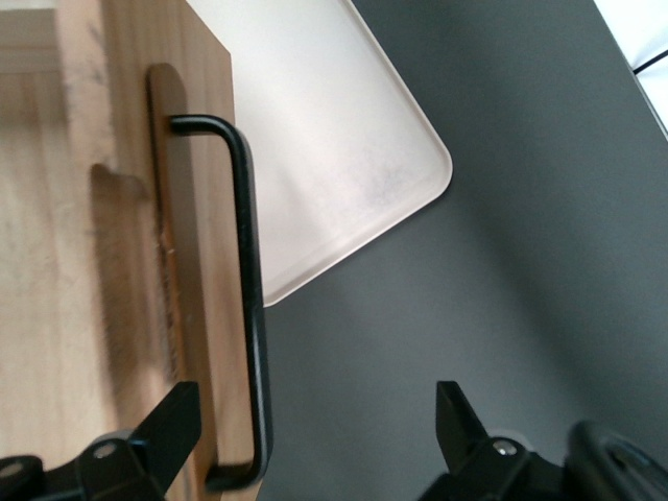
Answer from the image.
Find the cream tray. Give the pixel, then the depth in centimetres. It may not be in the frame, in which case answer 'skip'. 334,137, 41.4 centimetres
